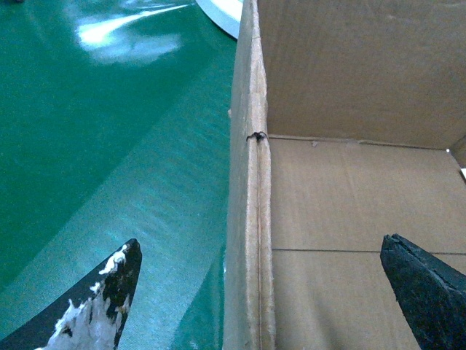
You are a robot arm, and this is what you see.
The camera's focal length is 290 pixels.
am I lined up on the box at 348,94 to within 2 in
no
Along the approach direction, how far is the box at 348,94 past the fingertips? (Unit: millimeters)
About 243 mm, forward only.
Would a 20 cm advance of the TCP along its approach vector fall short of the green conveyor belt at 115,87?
yes
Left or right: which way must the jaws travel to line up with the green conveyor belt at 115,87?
Left, no doubt.
